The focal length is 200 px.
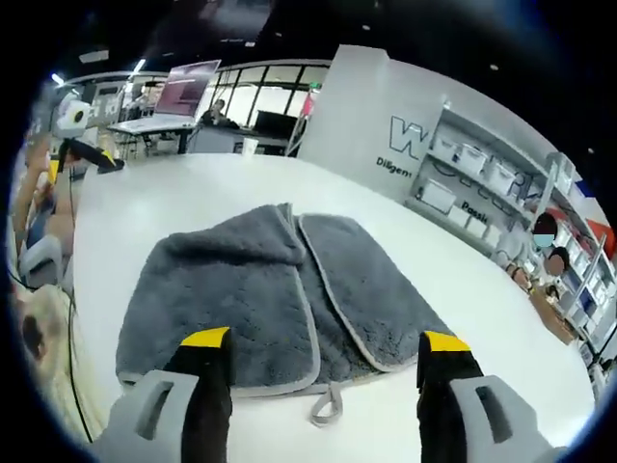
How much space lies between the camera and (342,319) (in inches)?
8.02

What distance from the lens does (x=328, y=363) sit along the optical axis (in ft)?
0.526

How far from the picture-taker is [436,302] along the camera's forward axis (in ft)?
1.048

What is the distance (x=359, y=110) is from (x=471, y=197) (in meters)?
1.871

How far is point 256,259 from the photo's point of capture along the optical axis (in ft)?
0.761

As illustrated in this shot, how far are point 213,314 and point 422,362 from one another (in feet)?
0.539

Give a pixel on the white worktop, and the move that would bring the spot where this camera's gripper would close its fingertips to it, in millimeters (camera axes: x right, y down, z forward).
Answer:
[463, 299], offset (311, 78, 231)

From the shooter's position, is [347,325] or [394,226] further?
[394,226]

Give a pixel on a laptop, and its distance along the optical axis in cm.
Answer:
(183, 101), 48.4 cm

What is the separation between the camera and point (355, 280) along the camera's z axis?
27.8 cm

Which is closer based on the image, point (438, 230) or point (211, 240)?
point (211, 240)

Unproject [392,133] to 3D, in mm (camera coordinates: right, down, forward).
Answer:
(978, -1402, 2308)

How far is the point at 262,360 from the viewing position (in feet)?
0.452

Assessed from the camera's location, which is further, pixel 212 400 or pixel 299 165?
pixel 299 165

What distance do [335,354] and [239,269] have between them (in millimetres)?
137

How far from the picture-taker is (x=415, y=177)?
2.339 metres

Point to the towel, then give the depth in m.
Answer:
[275,294], 0.207 m

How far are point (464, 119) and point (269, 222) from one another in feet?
7.532

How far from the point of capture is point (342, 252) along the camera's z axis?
33.2 centimetres

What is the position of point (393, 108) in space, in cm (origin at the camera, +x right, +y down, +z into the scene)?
(99.5, -174.1, 216.7)
